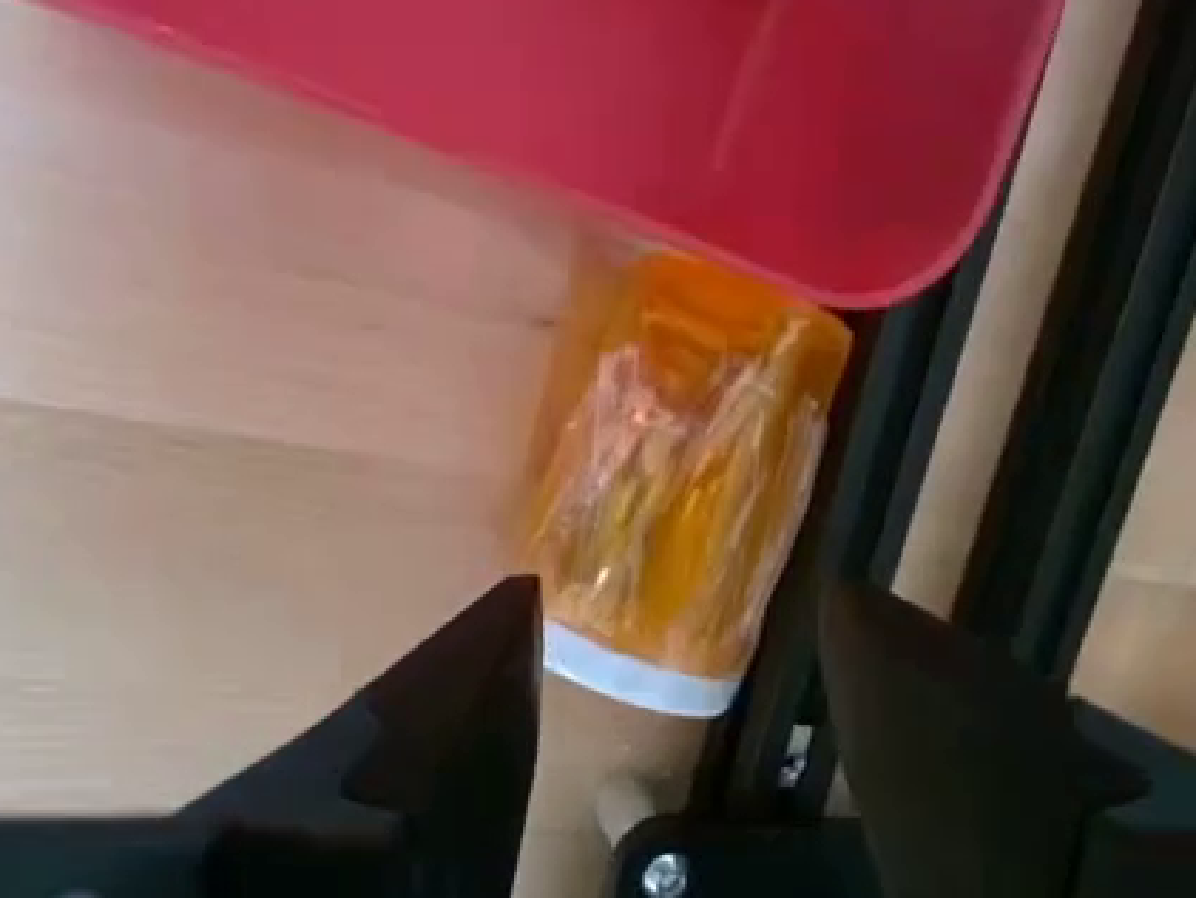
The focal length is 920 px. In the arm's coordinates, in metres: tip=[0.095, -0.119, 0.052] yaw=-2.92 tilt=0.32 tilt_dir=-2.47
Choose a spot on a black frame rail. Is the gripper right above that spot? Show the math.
Black frame rail: pixel (1066, 382)
Going straight down, the gripper lands at: (582, 505)
Gap right in the image ≈ 0.106 m
Gap up in the image ≈ 0.017 m
Image right, in the arm's axes = (cos(yaw), sin(yaw)) = (cos(-2.92), sin(-2.92)) = (-0.976, -0.220)
Image up, in the arm's axes = (-sin(yaw), cos(yaw)) = (0.220, -0.976)
Move = gap right × image right + gap up × image up = 0.106 × (-0.976, -0.220) + 0.017 × (0.220, -0.976) = (-0.100, -0.040) m
Goal = tip + move = (0.095, -0.119) + (-0.100, -0.040) = (-0.005, -0.159) m
Length of the move = √((-0.100)² + (-0.040)²) = 0.108 m
Lined up (within 0.02 m)? 0.108 ≥ 0.02, so no
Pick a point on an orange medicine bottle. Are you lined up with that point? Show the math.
Orange medicine bottle: pixel (677, 487)
Going straight down, the gripper lands at: (582, 505)
Gap right in the image ≈ 0.016 m
Gap up in the image ≈ 0.003 m
Image right, in the arm's axes = (cos(yaw), sin(yaw)) = (cos(-2.92), sin(-2.92)) = (-0.976, -0.220)
Image up, in the arm's axes = (-sin(yaw), cos(yaw)) = (0.220, -0.976)
Move = gap right × image right + gap up × image up = 0.016 × (-0.976, -0.220) + 0.003 × (0.220, -0.976) = (-0.015, -0.006) m
Goal = tip + move = (0.095, -0.119) + (-0.015, -0.006) = (0.080, -0.125) m
Length of the move = √((-0.015)² + (-0.006)²) = 0.016 m
Lined up (within 0.02 m)? 0.016 < 0.02, so yes
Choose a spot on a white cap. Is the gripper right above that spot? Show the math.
White cap: pixel (634, 683)
Going straight down, the gripper lands at: (582, 505)
Gap right in the image ≈ 0.007 m
Gap up in the image ≈ -0.031 m
Image right, in the arm's axes = (cos(yaw), sin(yaw)) = (cos(-2.92), sin(-2.92)) = (-0.976, -0.220)
Image up, in the arm's axes = (-sin(yaw), cos(yaw)) = (0.220, -0.976)
Move = gap right × image right + gap up × image up = 0.007 × (-0.976, -0.220) + (-0.031) × (0.220, -0.976) = (-0.014, 0.029) m
Goal = tip + move = (0.095, -0.119) + (-0.014, 0.029) = (0.081, -0.090) m
Length of the move = √((-0.014)² + 0.029²) = 0.032 m
Lined up (within 0.02 m)? 0.032 ≥ 0.02, so no
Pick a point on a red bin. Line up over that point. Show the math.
Red bin: pixel (640, 83)
Going straight down, the gripper lands at: (582, 505)
Gap right in the image ≈ 0.014 m
Gap up in the image ≈ 0.071 m
Image right, in the arm's axes = (cos(yaw), sin(yaw)) = (cos(-2.92), sin(-2.92)) = (-0.976, -0.220)
Image up, in the arm's axes = (-sin(yaw), cos(yaw)) = (0.220, -0.976)
Move = gap right × image right + gap up × image up = 0.014 × (-0.976, -0.220) + 0.071 × (0.220, -0.976) = (0.002, -0.072) m
Goal = tip + move = (0.095, -0.119) + (0.002, -0.072) = (0.097, -0.191) m
Length of the move = √(0.002² + (-0.072)²) = 0.072 m
Lined up before moving (within 0.02 m)? 0.072 ≥ 0.02, so no
